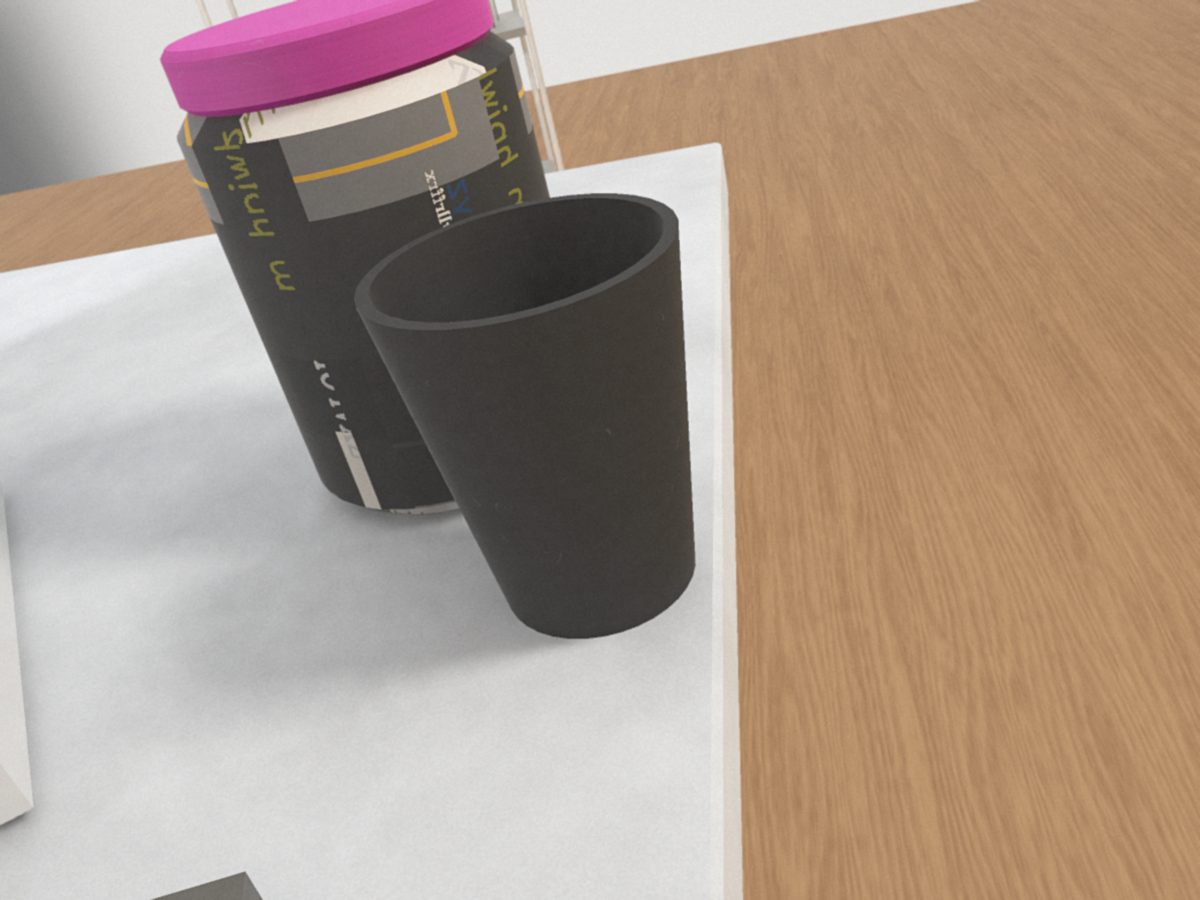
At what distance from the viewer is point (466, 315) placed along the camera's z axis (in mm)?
234

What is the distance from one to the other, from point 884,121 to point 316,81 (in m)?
3.073

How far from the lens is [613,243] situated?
22.7cm

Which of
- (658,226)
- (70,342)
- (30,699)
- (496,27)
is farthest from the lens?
(496,27)

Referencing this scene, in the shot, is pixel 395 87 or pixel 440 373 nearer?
pixel 440 373

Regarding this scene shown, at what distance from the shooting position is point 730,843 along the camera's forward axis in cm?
18.8

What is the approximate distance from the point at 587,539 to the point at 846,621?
1.139m

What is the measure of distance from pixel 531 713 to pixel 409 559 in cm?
7.2

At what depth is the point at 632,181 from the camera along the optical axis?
50.8 cm

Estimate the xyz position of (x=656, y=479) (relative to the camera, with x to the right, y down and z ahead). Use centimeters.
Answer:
(1.2, 0.6, 20.9)

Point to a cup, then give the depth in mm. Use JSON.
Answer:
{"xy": [553, 398], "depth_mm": 187}

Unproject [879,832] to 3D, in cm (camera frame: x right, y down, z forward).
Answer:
(28.1, 38.5, 102.3)

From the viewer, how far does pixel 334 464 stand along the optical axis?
28.1 centimetres

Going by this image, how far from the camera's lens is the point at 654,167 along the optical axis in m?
0.520

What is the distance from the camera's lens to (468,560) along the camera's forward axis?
26.2 centimetres

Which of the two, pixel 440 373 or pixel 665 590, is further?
pixel 665 590

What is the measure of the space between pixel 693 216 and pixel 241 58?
25.5 centimetres

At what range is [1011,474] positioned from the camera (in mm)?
1468
